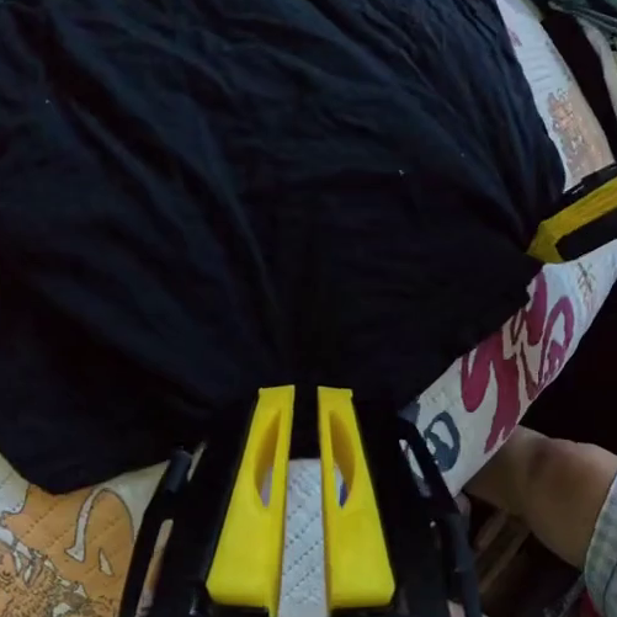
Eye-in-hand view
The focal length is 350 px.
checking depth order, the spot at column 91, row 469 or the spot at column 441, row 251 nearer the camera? the spot at column 91, row 469
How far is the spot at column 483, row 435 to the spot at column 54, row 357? 252mm
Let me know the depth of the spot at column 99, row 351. 126mm
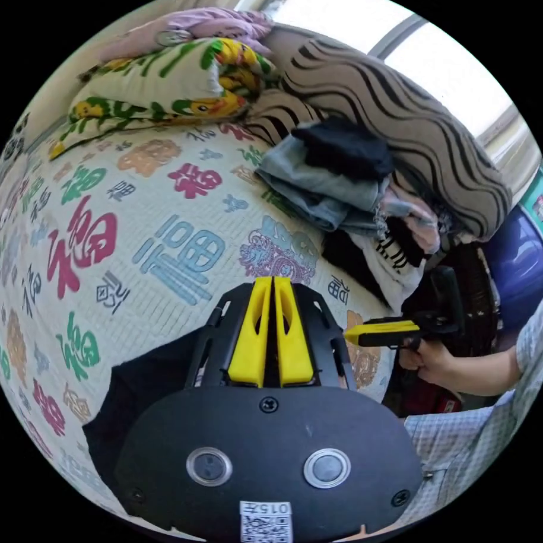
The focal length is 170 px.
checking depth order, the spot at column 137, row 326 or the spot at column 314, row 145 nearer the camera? the spot at column 137, row 326
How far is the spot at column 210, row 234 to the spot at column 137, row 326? 197mm
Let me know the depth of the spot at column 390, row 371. 331mm
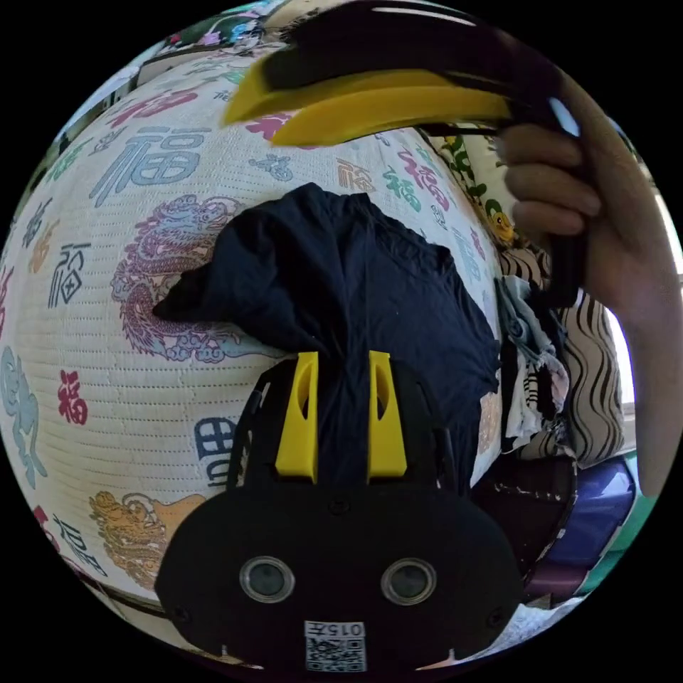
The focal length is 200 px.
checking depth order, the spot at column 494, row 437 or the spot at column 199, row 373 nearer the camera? the spot at column 199, row 373
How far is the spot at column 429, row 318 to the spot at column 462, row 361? 108mm
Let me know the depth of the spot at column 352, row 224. 206mm
